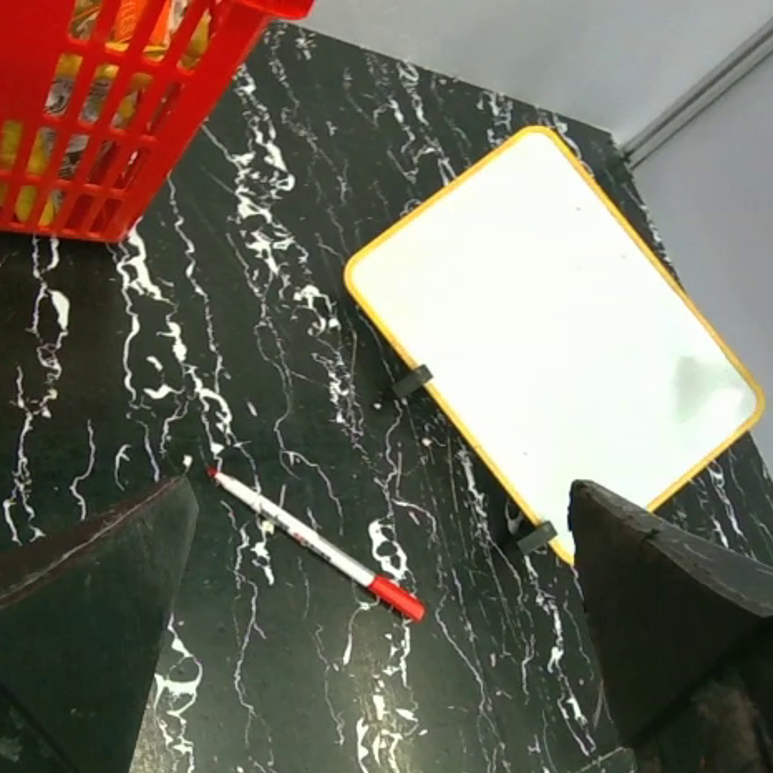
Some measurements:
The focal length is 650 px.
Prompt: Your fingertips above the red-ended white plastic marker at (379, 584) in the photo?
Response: yes

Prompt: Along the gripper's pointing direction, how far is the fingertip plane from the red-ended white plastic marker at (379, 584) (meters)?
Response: 0.103

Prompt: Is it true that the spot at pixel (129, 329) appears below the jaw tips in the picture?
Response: no

